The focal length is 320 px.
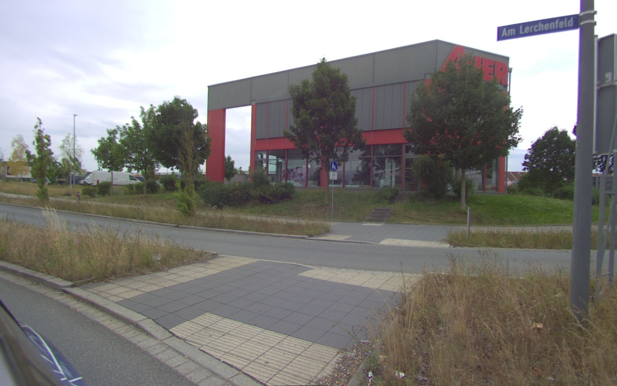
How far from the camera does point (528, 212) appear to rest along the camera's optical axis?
17195 mm

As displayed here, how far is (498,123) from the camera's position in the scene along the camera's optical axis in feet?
47.8

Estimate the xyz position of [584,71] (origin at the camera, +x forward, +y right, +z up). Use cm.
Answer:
(306, 268, 112)

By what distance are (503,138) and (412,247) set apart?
8675 mm

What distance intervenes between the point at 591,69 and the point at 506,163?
26.7 m

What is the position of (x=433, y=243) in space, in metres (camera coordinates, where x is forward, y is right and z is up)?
(10.22, 4.15, -1.58)

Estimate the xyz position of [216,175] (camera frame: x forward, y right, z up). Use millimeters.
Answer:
(34121, -9310, 1693)

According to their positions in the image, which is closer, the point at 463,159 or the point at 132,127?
the point at 463,159

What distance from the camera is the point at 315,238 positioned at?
11.0 metres

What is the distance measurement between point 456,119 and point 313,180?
15388 mm

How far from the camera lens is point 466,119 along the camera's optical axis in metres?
14.9

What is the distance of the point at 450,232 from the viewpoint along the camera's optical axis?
12.5 metres

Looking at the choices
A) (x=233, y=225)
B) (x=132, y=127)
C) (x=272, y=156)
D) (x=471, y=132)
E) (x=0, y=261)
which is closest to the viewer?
(x=0, y=261)

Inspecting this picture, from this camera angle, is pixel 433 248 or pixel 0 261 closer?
pixel 0 261

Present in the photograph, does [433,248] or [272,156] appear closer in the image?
[433,248]

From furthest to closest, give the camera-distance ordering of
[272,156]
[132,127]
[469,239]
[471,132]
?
[272,156]
[132,127]
[471,132]
[469,239]

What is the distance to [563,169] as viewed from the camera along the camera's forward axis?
127 ft

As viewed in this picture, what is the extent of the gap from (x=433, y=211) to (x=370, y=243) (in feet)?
28.7

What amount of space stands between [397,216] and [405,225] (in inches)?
75.5

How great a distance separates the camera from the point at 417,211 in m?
17.6

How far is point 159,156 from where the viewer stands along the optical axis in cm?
2487

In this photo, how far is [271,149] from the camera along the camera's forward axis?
99.6 ft

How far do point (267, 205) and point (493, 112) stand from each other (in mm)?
13827
